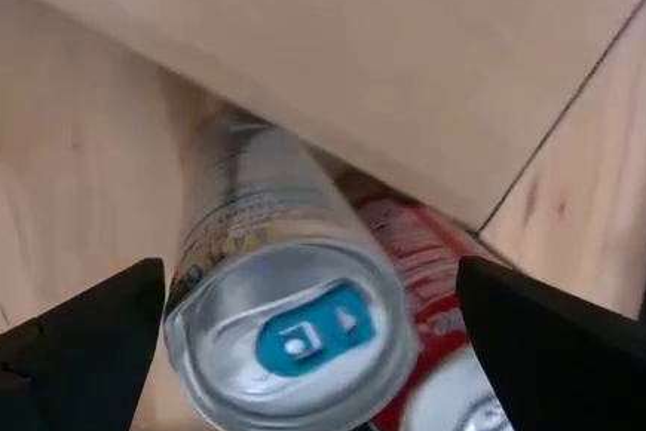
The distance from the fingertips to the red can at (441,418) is 5.6cm.
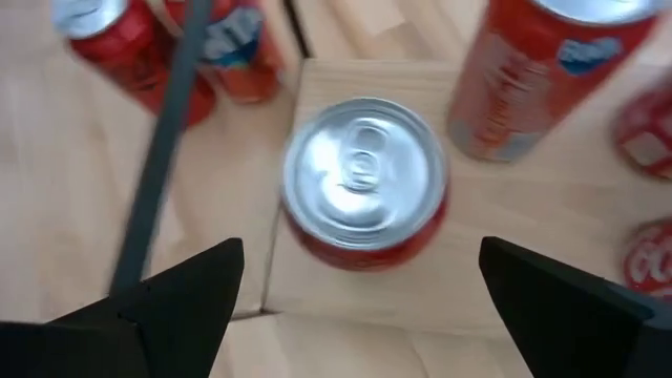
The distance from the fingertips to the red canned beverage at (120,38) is 22.3cm.
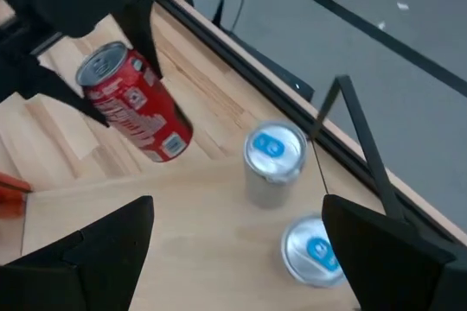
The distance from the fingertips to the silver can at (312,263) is 11.8cm.
